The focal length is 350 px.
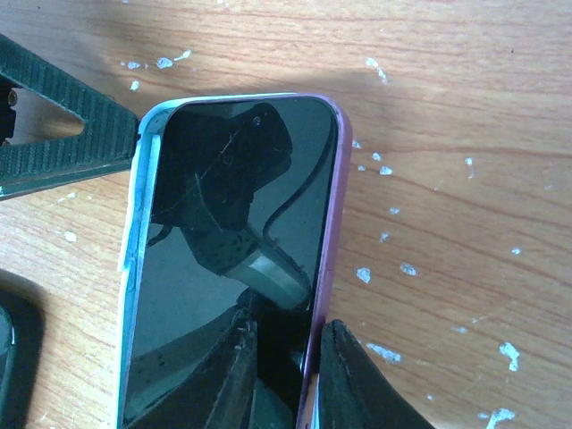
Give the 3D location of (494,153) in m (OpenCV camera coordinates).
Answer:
(0.061, -0.017, 0.101)

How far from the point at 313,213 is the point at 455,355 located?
6.0 centimetres

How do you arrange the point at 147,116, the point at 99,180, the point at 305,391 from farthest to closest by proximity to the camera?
the point at 99,180 > the point at 147,116 > the point at 305,391

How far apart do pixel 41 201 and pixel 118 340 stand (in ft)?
0.244

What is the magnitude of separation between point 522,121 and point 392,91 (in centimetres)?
3.8

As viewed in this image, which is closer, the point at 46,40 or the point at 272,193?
the point at 272,193

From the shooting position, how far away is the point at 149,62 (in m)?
0.143

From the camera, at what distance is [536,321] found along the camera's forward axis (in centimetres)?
9.6

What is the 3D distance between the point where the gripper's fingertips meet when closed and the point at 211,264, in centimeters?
3.2

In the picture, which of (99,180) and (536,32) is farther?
(99,180)

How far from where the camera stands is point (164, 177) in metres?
0.115

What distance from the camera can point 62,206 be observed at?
15.4 cm

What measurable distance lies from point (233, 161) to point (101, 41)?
0.328 feet

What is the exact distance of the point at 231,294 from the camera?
0.103m

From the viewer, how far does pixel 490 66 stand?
0.338 feet

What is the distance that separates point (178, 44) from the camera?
139mm

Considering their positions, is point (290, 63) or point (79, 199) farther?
point (79, 199)

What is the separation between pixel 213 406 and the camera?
0.176 feet

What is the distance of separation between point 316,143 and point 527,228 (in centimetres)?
6.4

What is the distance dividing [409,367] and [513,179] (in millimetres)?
63

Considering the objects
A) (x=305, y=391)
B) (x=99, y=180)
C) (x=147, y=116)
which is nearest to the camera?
(x=305, y=391)

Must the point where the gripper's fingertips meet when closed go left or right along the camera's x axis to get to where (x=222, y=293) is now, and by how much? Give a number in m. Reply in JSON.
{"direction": "left", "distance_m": 0.020}

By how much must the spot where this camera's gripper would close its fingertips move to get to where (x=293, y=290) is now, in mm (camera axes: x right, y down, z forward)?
(1, -11, 1)

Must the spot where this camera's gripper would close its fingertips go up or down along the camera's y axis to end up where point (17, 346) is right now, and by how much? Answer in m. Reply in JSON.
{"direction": "down", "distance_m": 0.023}

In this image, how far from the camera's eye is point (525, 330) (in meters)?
0.097

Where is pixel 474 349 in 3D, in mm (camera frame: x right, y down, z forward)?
(55, 40, 100)

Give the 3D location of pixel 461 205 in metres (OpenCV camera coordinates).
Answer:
(0.052, -0.002, 0.103)
